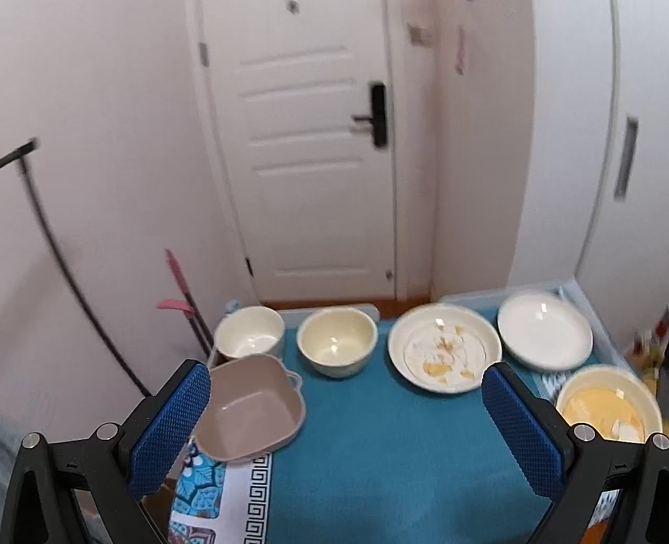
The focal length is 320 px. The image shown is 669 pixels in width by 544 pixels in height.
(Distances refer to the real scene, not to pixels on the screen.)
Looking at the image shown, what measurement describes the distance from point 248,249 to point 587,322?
124.3 centimetres

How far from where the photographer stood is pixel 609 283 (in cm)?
59.0

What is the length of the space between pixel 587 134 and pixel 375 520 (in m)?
0.683

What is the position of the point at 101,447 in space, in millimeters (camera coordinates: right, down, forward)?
(-57, 42, 54)

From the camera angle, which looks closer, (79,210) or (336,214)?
(79,210)

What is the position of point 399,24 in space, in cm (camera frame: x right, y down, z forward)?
(21.6, -85.1, 85.6)

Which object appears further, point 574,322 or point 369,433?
point 574,322

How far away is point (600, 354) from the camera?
1.158ft

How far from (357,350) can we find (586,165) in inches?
21.67

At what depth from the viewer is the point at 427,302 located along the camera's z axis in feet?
4.956

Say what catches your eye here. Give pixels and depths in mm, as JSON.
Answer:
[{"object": "round cream bowl", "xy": [338, 341], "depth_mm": 444}, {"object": "yellow bear plate", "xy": [609, 410], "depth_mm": 270}, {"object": "square beige bowl", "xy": [251, 415], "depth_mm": 359}, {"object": "desk", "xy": [380, 454], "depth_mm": 307}, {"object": "white mug-like cup", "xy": [250, 332], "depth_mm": 467}, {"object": "plain white plate", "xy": [545, 331], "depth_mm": 410}]

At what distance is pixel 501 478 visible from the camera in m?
0.255

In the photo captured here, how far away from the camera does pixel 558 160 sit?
0.464 meters

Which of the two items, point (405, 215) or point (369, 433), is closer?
point (369, 433)

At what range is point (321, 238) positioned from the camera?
133.1 cm

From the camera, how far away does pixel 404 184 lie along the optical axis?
1.196 metres

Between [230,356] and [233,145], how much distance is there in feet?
3.064

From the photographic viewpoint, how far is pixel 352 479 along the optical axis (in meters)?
0.286
